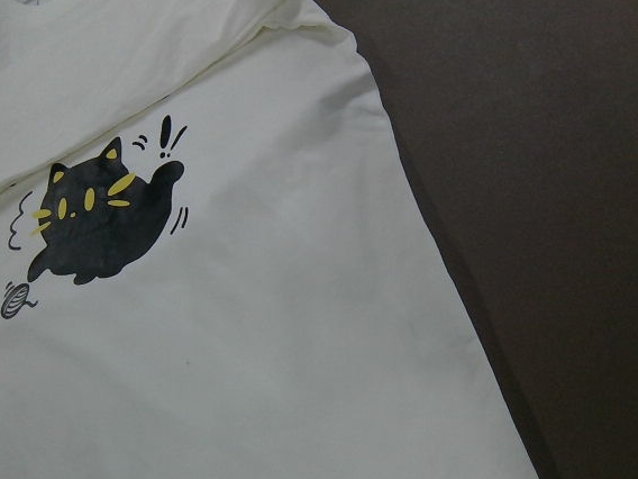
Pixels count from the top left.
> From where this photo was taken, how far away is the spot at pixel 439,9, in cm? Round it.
33 cm.
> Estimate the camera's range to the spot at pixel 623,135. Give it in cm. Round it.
27 cm.
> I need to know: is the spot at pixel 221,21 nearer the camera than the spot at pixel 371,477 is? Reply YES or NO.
NO.
